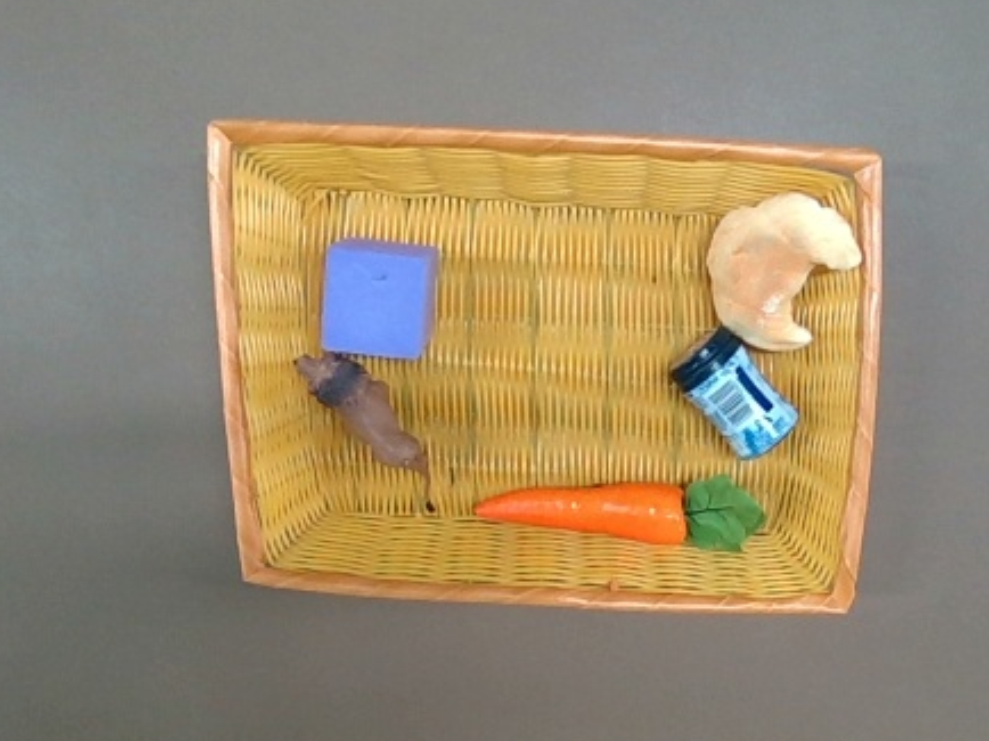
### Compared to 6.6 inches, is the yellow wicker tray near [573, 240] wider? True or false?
true

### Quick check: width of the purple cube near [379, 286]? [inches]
2.6

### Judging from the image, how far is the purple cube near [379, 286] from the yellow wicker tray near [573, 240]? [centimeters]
12.9

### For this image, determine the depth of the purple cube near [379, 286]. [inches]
20.5

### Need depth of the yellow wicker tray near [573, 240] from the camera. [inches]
22.4

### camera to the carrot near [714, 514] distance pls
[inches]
22.8

